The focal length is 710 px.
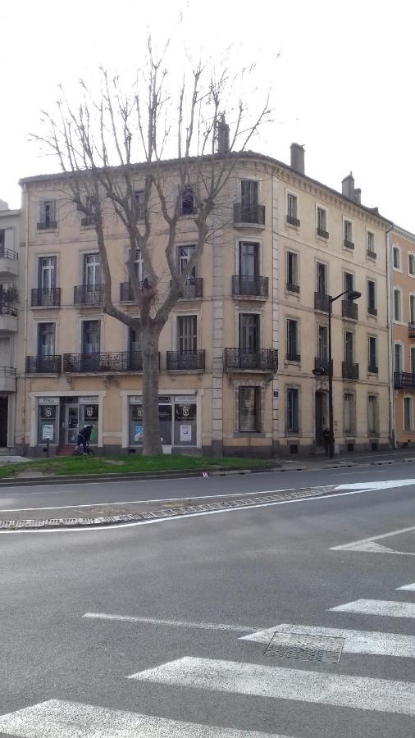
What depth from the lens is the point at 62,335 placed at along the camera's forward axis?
34.8m

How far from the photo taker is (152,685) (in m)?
4.31

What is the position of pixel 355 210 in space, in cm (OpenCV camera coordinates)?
(844, -905, 4056)

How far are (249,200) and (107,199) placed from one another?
7.08 meters

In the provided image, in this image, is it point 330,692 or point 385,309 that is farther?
point 385,309

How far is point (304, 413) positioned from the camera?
115 ft

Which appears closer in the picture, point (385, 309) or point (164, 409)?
point (164, 409)

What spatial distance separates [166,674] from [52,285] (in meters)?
32.6

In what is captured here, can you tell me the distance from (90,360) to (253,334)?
26.2 ft

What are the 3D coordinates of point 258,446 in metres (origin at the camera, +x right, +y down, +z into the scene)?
(2.34, 3.54, 32.47)

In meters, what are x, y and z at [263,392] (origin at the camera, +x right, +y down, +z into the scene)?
(2.59, 1.08, 32.75)

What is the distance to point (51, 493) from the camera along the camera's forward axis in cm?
1706

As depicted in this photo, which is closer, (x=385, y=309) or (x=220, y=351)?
(x=220, y=351)

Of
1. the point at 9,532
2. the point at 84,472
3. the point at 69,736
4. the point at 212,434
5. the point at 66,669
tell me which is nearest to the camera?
the point at 69,736

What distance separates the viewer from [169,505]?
14.0m

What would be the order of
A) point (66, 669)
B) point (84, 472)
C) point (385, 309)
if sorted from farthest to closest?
point (385, 309), point (84, 472), point (66, 669)

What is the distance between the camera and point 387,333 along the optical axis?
4331cm

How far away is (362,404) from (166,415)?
494 inches

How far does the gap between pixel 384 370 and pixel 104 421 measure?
18.0 metres

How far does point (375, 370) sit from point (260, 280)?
12080mm

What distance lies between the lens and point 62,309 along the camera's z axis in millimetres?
35031

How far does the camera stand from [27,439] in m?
34.6

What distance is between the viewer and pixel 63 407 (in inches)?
1364
